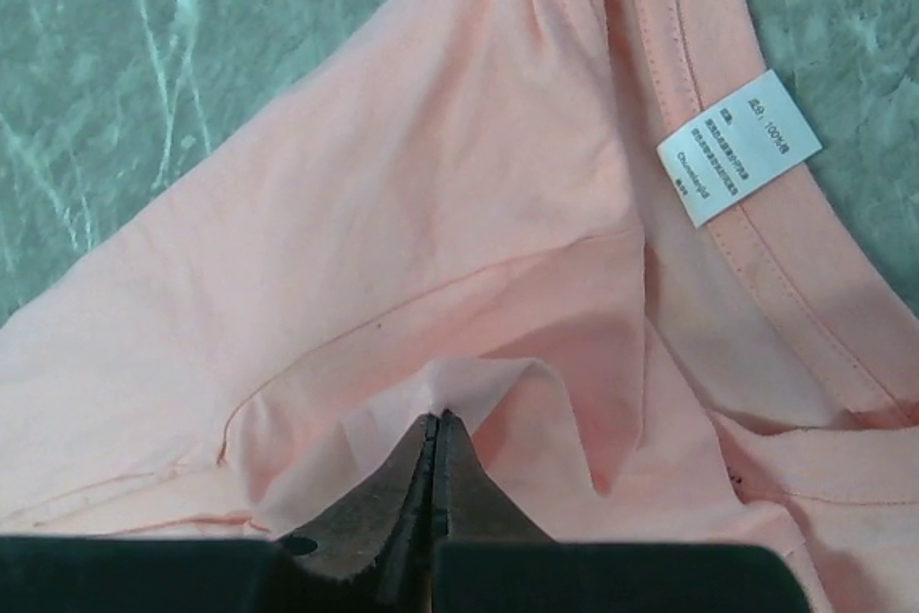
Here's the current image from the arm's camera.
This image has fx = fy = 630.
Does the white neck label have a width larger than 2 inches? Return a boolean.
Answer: False
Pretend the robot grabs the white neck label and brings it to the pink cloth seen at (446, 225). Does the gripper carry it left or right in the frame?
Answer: Left
